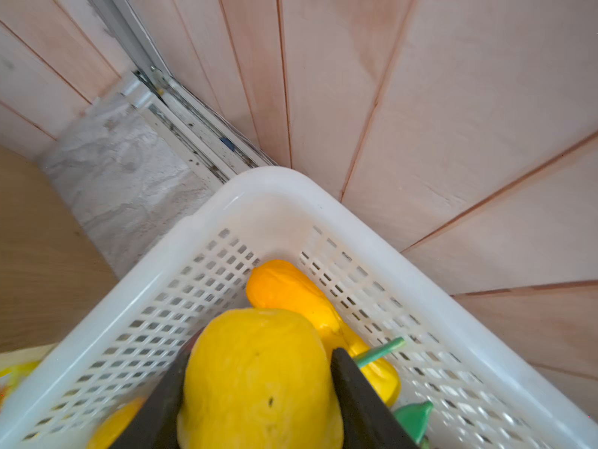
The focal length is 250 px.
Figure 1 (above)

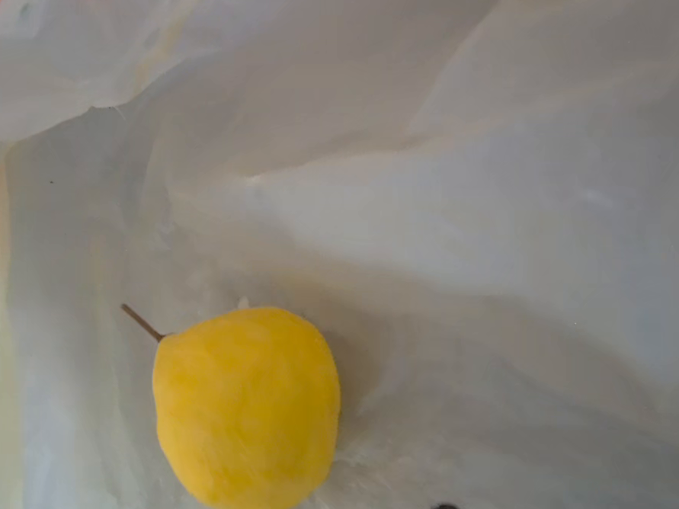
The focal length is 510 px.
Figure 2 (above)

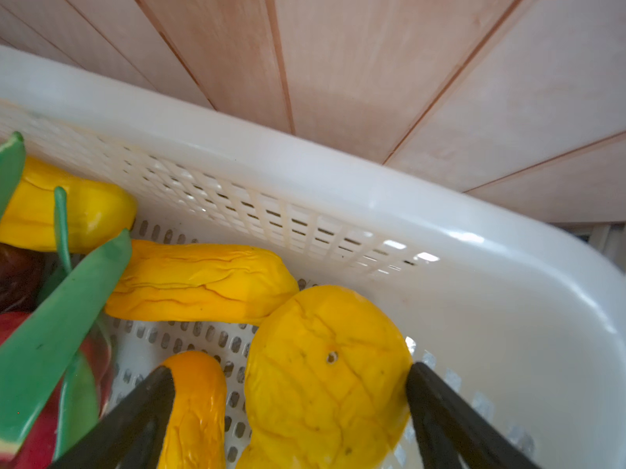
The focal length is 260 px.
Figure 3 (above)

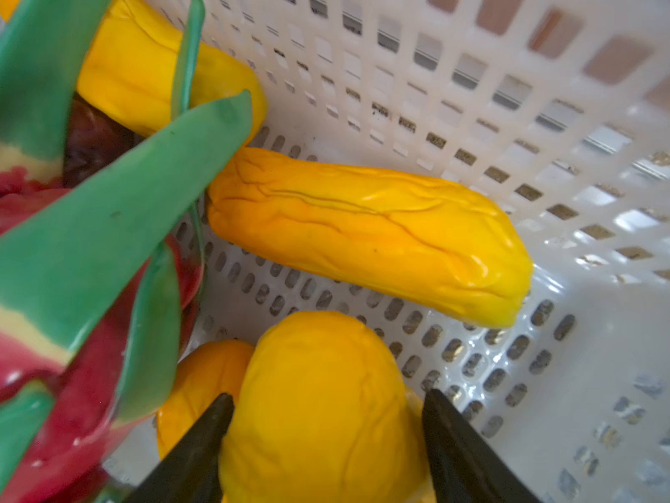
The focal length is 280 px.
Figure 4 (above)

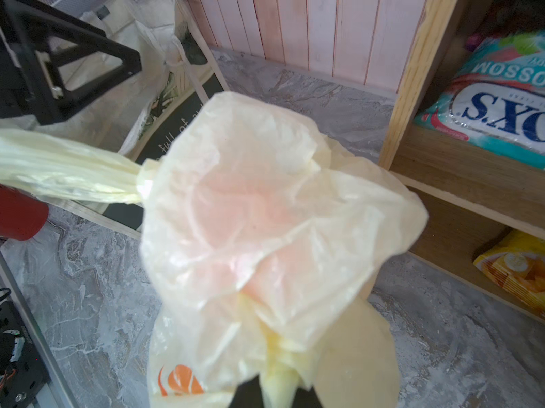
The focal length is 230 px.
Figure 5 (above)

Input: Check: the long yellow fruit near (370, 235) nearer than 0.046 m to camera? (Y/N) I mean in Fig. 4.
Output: N
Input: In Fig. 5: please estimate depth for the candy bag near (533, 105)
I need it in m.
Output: 0.162 m
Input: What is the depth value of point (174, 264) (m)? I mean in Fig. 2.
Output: 0.217 m
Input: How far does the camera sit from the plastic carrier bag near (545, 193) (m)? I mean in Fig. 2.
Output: 0.166 m
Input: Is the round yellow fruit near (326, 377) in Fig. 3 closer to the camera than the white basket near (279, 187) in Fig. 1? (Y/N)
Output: Y
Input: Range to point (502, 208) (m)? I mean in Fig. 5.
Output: 0.173 m
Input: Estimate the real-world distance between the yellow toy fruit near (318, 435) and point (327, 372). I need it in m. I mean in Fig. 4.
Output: 0.014 m
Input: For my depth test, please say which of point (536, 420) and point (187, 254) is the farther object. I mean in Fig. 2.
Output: point (187, 254)
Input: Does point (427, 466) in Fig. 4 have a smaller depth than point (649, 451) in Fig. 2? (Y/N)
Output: Y
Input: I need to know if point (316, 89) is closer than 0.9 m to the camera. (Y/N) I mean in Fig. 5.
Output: Y
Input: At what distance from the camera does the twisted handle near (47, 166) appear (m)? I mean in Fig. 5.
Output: 0.093 m
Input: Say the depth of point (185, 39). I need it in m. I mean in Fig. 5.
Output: 0.321 m
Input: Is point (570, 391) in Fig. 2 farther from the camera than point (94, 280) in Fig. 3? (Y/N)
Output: Y
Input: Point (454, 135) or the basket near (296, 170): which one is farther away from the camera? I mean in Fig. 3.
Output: point (454, 135)
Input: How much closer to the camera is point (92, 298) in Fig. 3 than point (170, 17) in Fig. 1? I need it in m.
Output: 0.113 m
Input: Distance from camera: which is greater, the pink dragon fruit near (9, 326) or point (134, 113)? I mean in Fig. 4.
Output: point (134, 113)
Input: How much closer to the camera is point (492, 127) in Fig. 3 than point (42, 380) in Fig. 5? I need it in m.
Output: 0.249 m
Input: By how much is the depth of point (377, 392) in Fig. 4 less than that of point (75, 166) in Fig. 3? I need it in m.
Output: 0.048 m
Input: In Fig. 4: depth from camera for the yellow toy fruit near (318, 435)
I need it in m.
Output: 0.071 m
